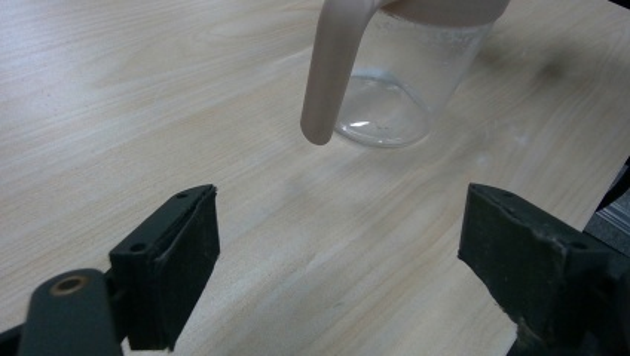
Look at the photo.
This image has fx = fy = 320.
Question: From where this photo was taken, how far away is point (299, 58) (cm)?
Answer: The depth is 23.3 cm.

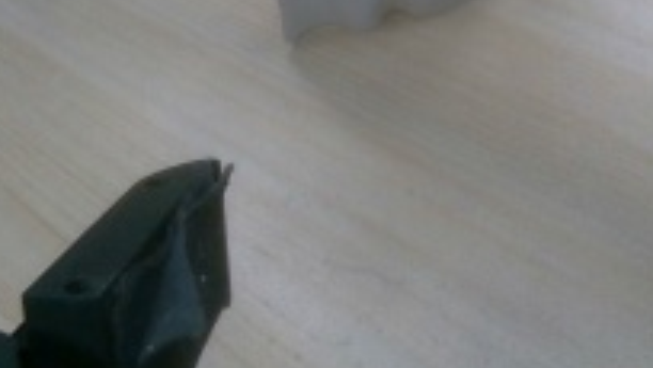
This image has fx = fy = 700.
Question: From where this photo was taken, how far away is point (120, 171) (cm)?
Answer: The depth is 17.9 cm.

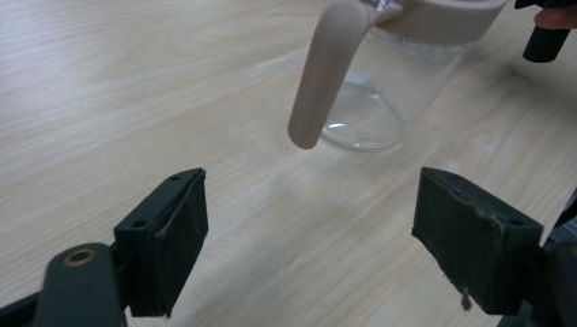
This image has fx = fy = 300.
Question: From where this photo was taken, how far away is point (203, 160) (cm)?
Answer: The depth is 16.1 cm.

